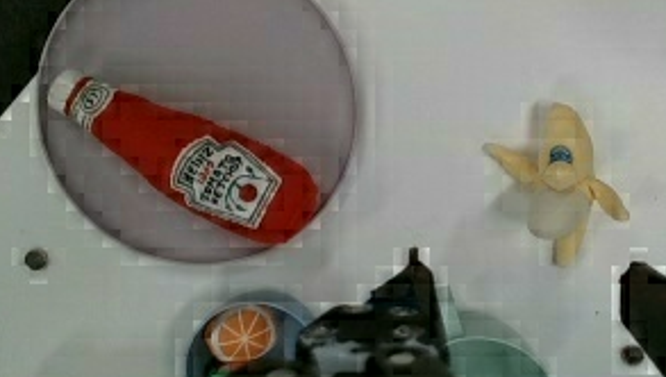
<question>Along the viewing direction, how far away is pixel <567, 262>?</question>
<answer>Roughly 56 cm</answer>
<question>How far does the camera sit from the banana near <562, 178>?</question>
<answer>Roughly 55 cm</answer>
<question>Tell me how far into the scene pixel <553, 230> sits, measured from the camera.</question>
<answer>Roughly 56 cm</answer>
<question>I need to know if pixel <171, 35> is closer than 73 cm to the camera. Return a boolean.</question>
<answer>True</answer>
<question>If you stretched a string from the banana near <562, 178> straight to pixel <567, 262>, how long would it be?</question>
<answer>Roughly 7 cm</answer>
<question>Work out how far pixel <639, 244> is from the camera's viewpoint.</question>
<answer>Roughly 56 cm</answer>
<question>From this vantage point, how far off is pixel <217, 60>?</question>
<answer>Roughly 57 cm</answer>
